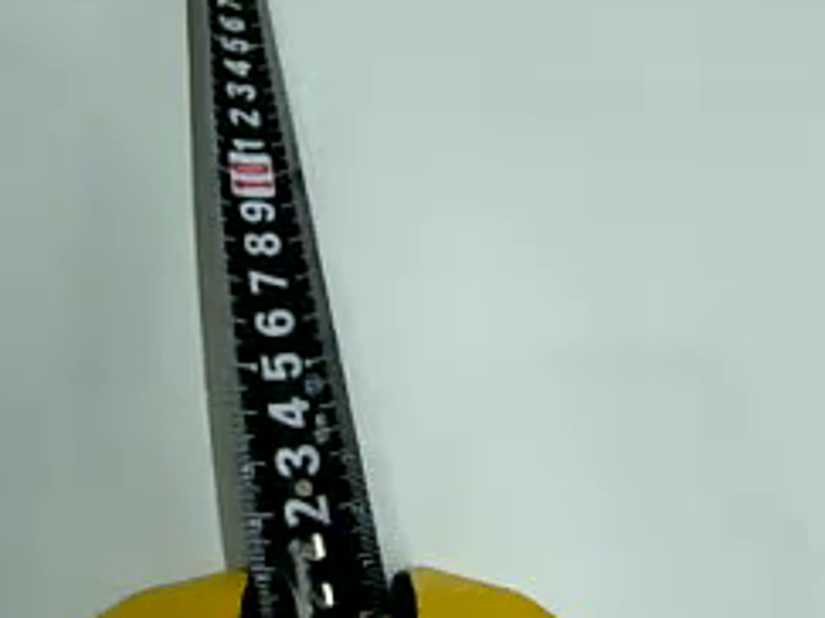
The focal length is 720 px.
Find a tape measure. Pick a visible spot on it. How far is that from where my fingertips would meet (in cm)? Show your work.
Where the fingertips would meet: pixel (349, 543), depth ≈ 12.5 cm
Tape measure: pixel (286, 429), depth ≈ 13.1 cm
Forward = object depth - fingertip depth = 13.1 - 12.5 = 0.6 cm
Right of the fingertips ≈ -1.2 cm
Down from the fingertips ≈ -2.1 cm
Total distance = sqrt(forward^2 + right^2 + down^2) = sqrt(0.6^2 + (-1.2)^2 + (-2.1)^2) = 2.5 cm
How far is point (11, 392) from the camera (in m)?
0.144
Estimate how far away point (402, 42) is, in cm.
21.2
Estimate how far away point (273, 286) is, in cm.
15.0
